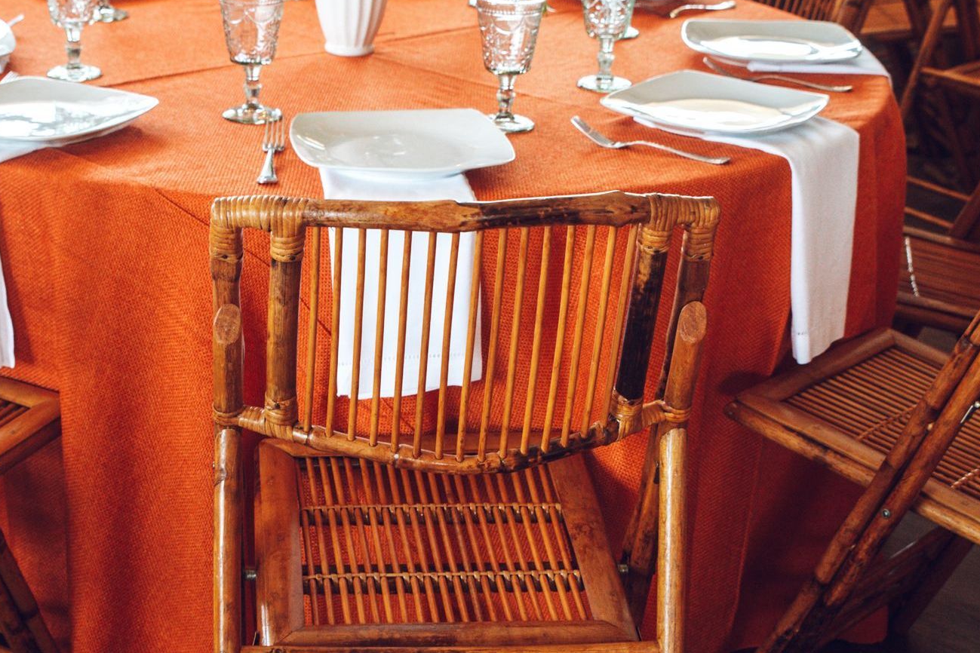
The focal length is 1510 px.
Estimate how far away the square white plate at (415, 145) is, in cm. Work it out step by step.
Endpoints: (291, 145), (509, 141)
Physical span ≈ 26.1 cm
Span in pixels = √((509 − 291)² + (145 − 141)²) = 218 px
Distance from the camera = focal length × physical span / span in pixels = 1510 × 26.1 / 218 = 180.8 cm
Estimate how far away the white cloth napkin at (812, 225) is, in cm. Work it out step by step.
Endpoints: (714, 135), (807, 363)
Physical span ≈ 30.6 cm
Span in pixels = √((807 − 714)² + (363 − 135)²) = 246 px
Distance from the camera = focal length × physical span / span in pixels = 1510 × 30.6 / 246 = 187.8 cm
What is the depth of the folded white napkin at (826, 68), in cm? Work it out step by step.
Endpoints: (747, 64), (879, 61)
Physical span ≈ 19.3 cm
Span in pixels = √((879 − 747)² + (64 − 61)²) = 132 px
Distance from the camera = focal length × physical span / span in pixels = 1510 × 19.3 / 132 = 220.8 cm
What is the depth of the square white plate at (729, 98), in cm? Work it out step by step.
Endpoints: (603, 104), (827, 95)
Physical span ≈ 29.4 cm
Span in pixels = √((827 − 603)² + (104 − 95)²) = 224 px
Distance from the camera = focal length × physical span / span in pixels = 1510 × 29.4 / 224 = 198.2 cm
